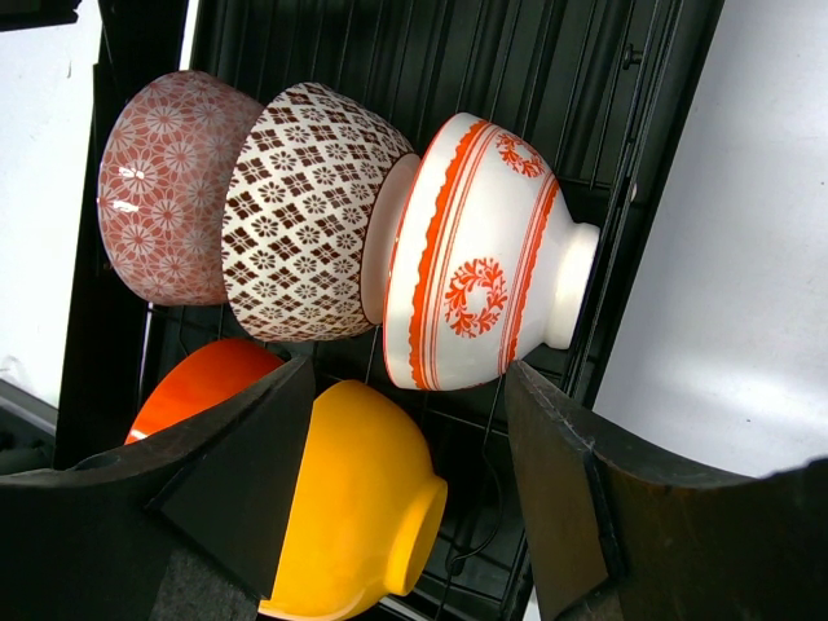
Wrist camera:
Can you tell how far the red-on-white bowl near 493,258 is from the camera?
163 millimetres
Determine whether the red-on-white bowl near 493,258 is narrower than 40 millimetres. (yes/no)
no
